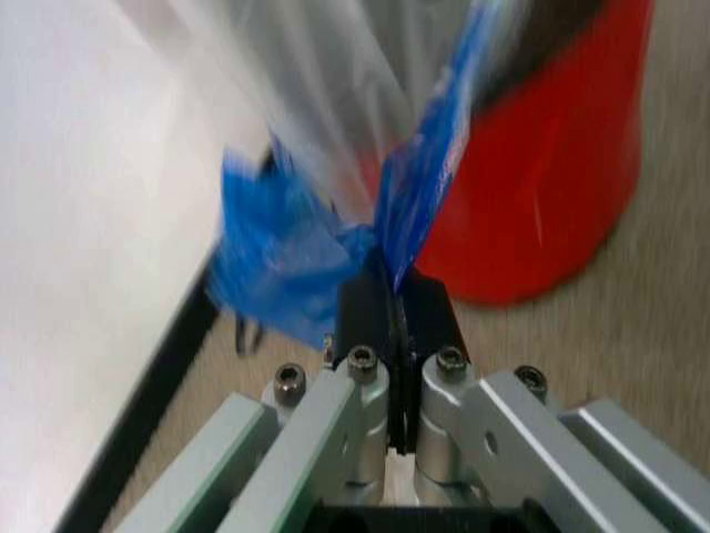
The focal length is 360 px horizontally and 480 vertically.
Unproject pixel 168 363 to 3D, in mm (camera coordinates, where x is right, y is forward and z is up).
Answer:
(-231, 447, -86)

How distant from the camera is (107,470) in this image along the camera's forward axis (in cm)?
43.3

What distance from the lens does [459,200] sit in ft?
0.630

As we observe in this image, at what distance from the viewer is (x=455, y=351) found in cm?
9.6

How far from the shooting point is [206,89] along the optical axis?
1.322ft

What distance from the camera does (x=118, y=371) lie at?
41.8 centimetres

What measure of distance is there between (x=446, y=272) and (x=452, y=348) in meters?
0.163

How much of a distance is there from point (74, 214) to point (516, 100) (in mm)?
403

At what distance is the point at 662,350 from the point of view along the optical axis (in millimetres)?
212

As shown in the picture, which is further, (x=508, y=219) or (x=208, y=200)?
(x=208, y=200)

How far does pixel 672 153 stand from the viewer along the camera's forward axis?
0.807 feet

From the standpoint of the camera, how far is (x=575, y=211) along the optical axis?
0.207m

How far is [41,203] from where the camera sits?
33.8cm

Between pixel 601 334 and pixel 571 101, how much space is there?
0.134 m

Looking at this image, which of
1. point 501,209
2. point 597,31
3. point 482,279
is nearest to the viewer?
point 597,31

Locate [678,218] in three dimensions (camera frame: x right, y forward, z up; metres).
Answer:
(0.210, 0.231, 0.026)

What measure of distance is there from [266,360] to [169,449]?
160 mm

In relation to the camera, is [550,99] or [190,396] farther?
[190,396]

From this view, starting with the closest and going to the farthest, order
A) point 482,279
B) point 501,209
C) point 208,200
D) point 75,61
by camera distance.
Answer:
1. point 501,209
2. point 482,279
3. point 75,61
4. point 208,200

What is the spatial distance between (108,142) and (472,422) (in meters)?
0.407

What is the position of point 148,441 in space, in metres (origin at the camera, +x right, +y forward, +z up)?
(-0.259, 0.452, -0.161)

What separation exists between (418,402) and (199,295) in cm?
41.0
